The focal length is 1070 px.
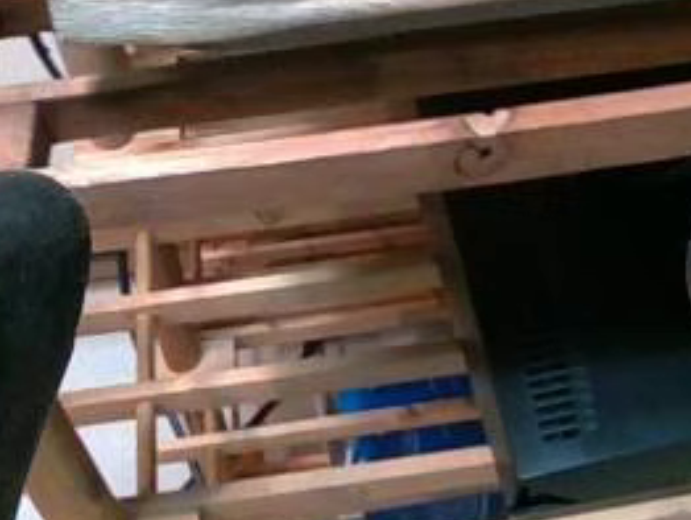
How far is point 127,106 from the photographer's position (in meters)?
0.246

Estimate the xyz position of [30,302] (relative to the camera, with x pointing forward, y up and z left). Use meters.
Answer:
(0.087, -0.003, 0.026)

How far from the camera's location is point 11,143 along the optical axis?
23.7 centimetres

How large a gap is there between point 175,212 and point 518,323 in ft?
0.588

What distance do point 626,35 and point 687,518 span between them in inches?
7.50

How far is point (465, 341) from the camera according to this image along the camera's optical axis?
15.58 inches

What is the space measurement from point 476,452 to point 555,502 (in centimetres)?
3.1

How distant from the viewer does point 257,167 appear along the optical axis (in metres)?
0.231

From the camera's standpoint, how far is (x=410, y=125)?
233 millimetres

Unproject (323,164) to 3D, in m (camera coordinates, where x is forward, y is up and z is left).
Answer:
(0.230, 0.022, 0.005)

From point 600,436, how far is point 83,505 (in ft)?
0.555

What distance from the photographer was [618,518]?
37.0 centimetres

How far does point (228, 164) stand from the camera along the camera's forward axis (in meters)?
0.231

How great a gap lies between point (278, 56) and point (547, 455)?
0.173 meters

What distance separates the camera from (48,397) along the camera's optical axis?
9.4cm

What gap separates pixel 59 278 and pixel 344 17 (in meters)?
0.140

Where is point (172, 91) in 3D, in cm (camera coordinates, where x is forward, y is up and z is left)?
(24.7, 4.1, 4.2)

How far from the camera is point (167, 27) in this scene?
0.224 metres
